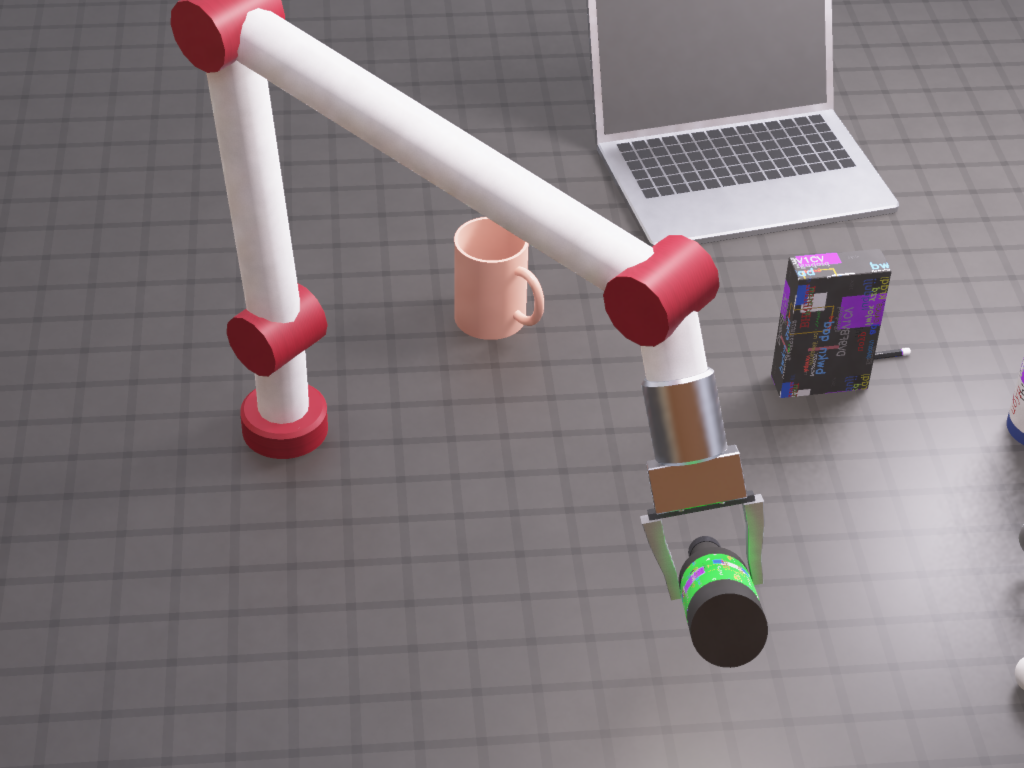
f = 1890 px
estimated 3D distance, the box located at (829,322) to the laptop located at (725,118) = 48 centimetres
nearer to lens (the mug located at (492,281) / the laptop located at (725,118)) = The mug
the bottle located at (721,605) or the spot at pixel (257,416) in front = The bottle located at (721,605)
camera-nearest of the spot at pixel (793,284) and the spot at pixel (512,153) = The spot at pixel (793,284)
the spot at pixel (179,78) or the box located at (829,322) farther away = The spot at pixel (179,78)
